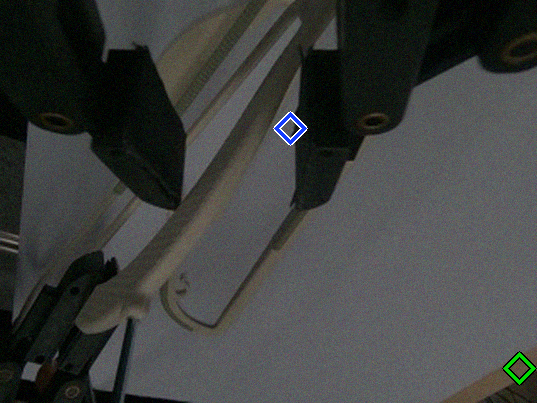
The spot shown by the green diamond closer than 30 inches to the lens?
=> Yep
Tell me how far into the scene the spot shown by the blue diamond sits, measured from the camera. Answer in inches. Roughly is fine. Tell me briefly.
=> About 9 inches from the camera.
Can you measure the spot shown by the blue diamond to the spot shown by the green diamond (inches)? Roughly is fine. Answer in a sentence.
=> I get 18 inches.
